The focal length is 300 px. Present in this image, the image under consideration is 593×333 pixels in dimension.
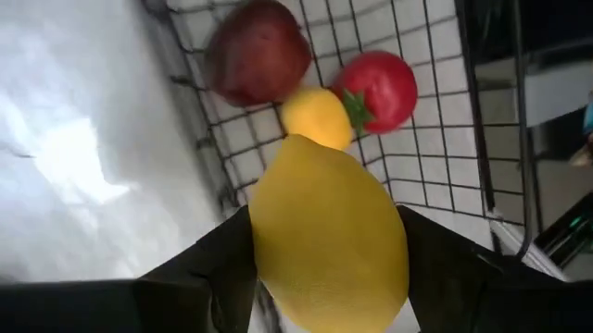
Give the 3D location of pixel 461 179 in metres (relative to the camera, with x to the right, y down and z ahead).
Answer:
(0.210, 0.014, 0.386)

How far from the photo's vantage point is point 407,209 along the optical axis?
0.101 meters

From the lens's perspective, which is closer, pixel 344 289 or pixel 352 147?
pixel 344 289

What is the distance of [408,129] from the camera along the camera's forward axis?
33.7 centimetres

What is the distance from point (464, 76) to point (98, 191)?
0.403 metres

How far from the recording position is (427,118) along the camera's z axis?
34.8 cm

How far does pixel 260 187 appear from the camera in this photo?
3.75 inches

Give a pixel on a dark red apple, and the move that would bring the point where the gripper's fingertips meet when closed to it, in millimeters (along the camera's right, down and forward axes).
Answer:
[258,53], offset (-37, -95, 85)

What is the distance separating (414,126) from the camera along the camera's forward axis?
0.332 metres

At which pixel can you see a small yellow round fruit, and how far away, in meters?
(318, 117), 0.240 meters

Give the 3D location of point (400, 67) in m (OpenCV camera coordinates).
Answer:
(0.085, -0.086, 0.250)

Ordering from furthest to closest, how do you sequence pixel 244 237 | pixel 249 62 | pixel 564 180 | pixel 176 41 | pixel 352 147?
pixel 564 180
pixel 352 147
pixel 176 41
pixel 249 62
pixel 244 237

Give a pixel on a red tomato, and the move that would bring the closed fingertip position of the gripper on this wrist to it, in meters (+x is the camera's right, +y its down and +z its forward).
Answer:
(380,90), offset (0.057, -0.085, 0.138)

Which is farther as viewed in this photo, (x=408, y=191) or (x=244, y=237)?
(x=408, y=191)

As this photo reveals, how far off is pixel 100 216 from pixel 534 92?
1.840 ft

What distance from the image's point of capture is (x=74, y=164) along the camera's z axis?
21.0cm

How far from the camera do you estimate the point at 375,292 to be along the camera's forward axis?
81mm

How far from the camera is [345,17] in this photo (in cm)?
28.5

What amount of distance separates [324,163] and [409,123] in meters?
0.273

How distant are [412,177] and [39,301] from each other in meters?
0.354
